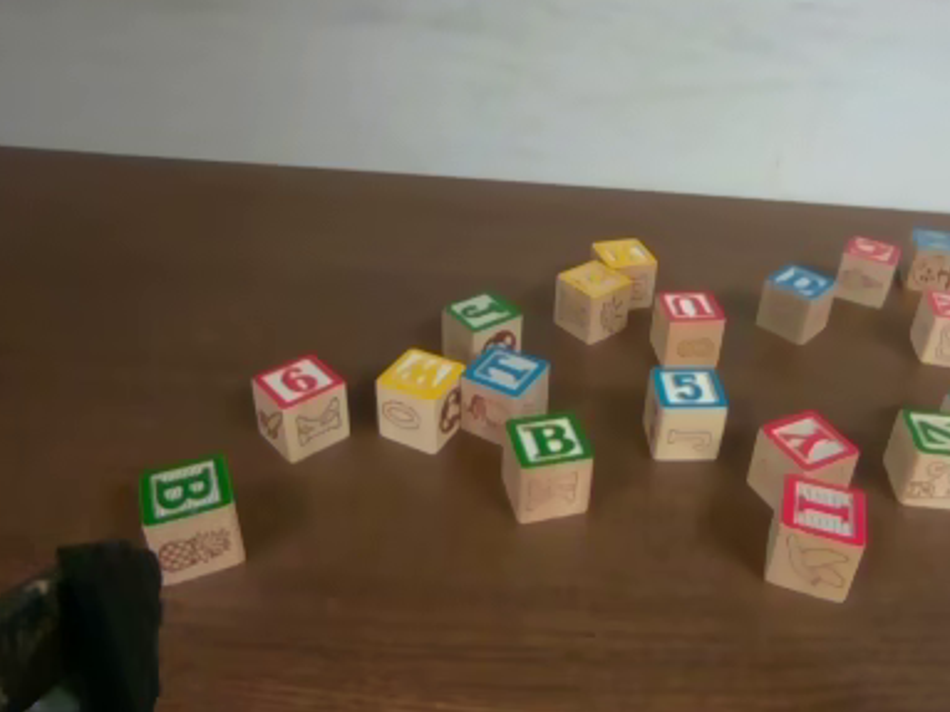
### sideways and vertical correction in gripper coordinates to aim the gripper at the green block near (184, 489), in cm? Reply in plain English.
Aligning the claw with the green block near (184, 489) in gripper coordinates takes 13.4 cm left and 11.9 cm down.

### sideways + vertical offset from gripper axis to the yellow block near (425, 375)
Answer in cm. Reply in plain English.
The gripper should go 5.7 cm left and 11.8 cm down.

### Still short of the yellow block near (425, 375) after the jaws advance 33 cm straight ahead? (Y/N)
N

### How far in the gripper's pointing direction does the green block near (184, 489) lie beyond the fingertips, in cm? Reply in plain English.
15.7 cm from the fingertips.

